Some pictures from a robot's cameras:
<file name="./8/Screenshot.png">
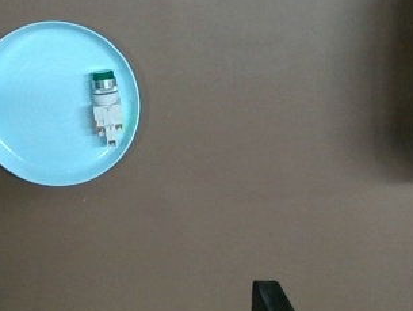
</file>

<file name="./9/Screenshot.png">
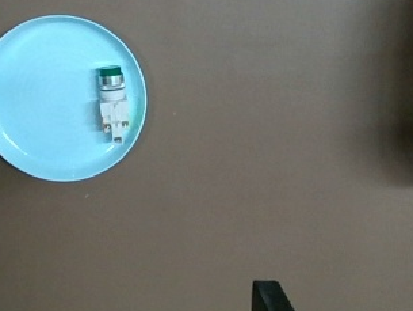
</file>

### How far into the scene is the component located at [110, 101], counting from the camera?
54.3 cm

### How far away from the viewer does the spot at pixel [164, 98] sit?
58.4 cm

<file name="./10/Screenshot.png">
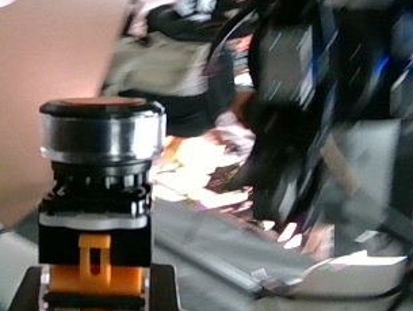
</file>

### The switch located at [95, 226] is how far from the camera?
13.6 cm

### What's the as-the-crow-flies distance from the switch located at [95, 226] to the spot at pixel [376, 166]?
25.9 cm

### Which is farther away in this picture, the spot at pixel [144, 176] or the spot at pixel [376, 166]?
the spot at pixel [376, 166]

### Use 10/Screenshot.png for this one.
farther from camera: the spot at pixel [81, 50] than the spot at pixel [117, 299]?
yes

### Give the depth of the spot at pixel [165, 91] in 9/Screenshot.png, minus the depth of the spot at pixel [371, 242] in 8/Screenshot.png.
-9.8 cm

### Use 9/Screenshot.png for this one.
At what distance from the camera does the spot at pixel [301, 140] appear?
62.4 cm

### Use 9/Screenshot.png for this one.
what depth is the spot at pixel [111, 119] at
54.4 cm

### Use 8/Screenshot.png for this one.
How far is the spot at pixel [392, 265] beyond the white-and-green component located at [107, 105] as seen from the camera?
14.6 cm

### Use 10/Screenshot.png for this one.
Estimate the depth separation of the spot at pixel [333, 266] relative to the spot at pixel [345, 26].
17.4 cm

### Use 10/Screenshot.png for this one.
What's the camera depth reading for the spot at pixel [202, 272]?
157.4 cm

